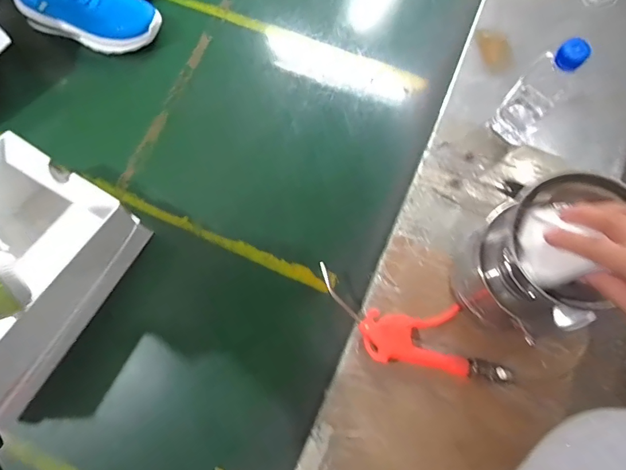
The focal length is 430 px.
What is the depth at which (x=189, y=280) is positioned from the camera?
621mm

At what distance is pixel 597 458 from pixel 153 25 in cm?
77.8

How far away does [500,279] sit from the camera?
462 mm

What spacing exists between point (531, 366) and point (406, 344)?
0.164 m

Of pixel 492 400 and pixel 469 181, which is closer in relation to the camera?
pixel 492 400

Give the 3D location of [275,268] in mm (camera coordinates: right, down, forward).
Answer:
(-52, 47, 596)

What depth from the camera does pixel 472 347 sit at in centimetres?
54.6

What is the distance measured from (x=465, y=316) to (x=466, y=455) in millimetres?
163

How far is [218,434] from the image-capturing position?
58.6 centimetres

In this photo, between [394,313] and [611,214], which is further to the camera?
[394,313]

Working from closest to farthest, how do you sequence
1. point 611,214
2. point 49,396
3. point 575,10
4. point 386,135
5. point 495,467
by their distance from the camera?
1. point 611,214
2. point 495,467
3. point 49,396
4. point 386,135
5. point 575,10

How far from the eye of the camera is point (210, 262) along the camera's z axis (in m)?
0.628

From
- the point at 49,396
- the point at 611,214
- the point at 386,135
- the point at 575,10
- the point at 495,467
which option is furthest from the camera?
the point at 575,10

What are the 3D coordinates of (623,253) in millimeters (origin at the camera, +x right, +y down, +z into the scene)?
(230, 14, 317)

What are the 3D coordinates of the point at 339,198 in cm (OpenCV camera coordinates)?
(3.9, -5.3, 62.5)

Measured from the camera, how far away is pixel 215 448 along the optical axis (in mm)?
580

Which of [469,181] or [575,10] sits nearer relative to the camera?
[469,181]

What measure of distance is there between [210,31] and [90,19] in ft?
0.597

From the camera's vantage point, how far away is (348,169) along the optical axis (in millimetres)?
632

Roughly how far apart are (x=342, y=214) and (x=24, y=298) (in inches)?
15.72

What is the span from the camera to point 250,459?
1.916 feet

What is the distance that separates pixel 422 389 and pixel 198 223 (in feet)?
1.250

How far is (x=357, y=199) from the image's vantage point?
62.7cm
